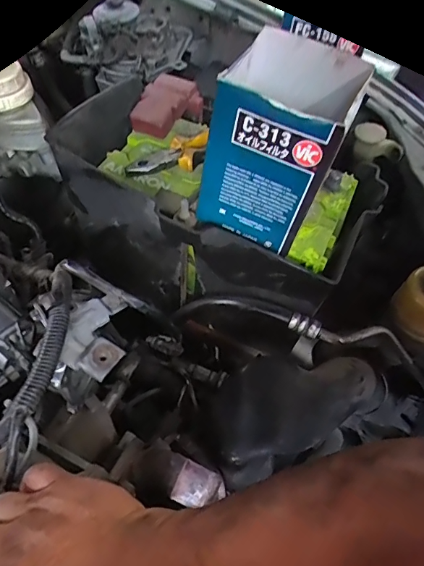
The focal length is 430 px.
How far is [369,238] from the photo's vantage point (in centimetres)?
71.6

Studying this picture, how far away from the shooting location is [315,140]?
333 mm

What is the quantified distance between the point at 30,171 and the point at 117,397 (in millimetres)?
343

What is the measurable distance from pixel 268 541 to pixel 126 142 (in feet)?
1.557

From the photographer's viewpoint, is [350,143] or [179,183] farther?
[350,143]

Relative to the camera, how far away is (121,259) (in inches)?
22.55

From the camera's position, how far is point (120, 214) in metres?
0.494

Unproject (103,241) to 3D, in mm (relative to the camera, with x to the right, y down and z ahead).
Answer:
(-141, -54, 556)

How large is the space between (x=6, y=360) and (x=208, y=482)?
205 mm

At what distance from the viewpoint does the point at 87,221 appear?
53.9 centimetres

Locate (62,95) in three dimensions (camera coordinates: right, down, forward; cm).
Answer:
(-23.8, -29.9, 68.3)

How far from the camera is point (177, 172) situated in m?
0.516

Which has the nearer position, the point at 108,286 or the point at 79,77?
the point at 108,286

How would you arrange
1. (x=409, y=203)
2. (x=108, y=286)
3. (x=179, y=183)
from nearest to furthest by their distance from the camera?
(x=108, y=286), (x=179, y=183), (x=409, y=203)

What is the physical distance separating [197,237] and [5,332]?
197mm

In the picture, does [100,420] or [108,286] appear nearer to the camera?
[108,286]

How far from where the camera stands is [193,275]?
548mm

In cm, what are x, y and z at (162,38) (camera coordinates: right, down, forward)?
(-6.8, -33.7, 59.2)

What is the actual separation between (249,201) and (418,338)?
26.7 centimetres

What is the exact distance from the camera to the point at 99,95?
494 millimetres

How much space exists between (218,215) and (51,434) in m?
0.294

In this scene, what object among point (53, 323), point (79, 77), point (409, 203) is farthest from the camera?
point (79, 77)

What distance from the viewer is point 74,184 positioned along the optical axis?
19.15 inches
